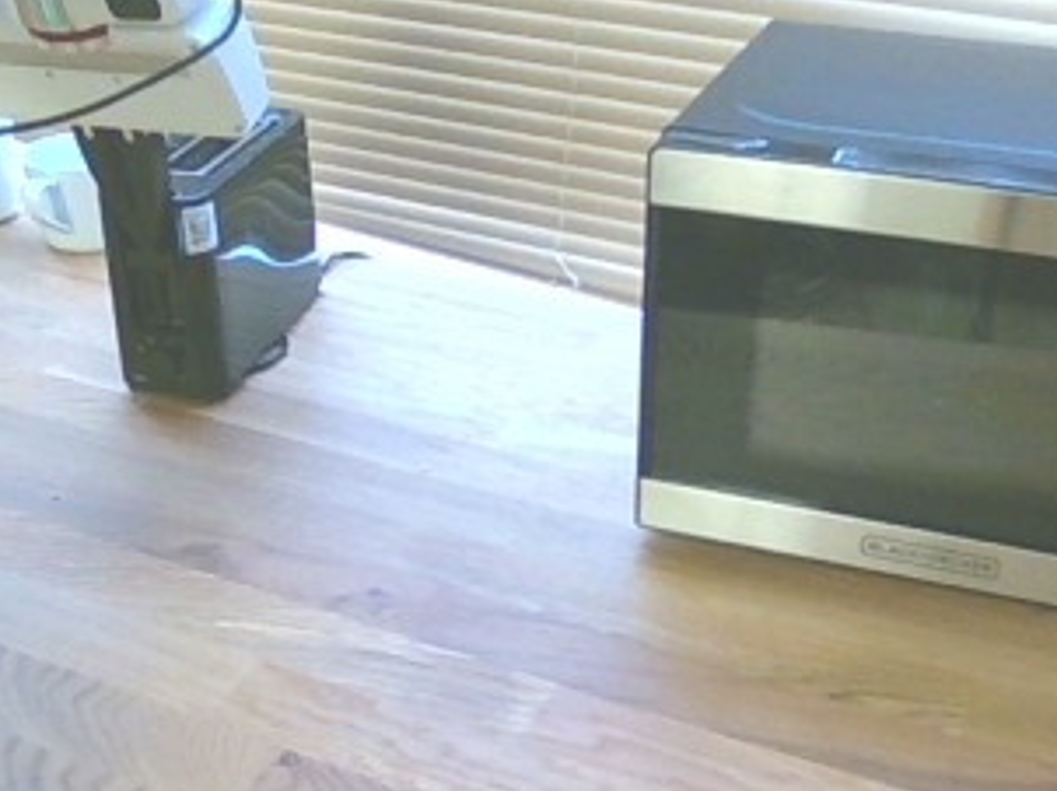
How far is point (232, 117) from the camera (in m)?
0.798
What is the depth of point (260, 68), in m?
0.804
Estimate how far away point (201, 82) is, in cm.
78.8
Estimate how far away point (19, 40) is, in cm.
80.6
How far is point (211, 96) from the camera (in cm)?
79.3
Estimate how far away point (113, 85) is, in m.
0.807
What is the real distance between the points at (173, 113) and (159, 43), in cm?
4.6
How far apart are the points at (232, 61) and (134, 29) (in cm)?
5.4
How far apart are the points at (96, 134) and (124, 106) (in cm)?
4.2
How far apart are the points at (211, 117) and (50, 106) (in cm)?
10.8
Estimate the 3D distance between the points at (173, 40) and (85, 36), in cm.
5.5
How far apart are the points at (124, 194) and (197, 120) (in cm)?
9.8
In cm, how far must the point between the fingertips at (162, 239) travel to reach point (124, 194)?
4.5
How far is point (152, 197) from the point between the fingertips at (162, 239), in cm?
4.5
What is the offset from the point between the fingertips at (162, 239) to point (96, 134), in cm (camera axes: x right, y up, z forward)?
-2.2, 5.5, -6.4
